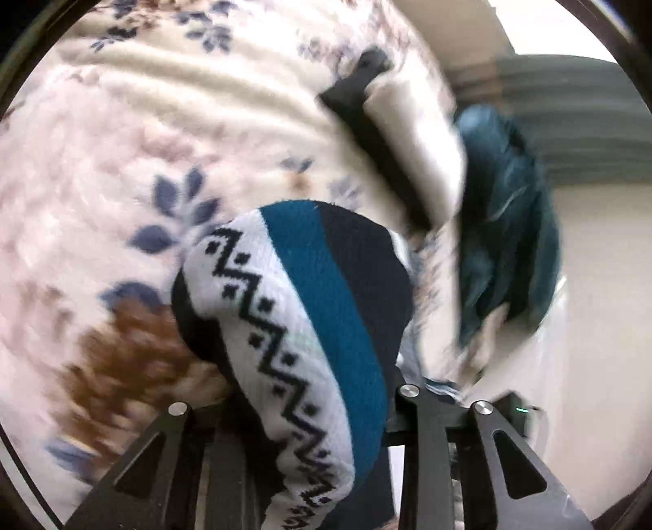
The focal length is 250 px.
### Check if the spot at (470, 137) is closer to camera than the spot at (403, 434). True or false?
False

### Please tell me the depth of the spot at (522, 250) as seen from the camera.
~57.5 centimetres

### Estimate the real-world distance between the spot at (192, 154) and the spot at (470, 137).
~63.9 centimetres

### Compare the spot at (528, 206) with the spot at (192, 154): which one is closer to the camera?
The spot at (192, 154)

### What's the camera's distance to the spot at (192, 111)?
~13.8 centimetres

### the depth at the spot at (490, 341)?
~63.9 centimetres

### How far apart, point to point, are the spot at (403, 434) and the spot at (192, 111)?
~22.9 centimetres

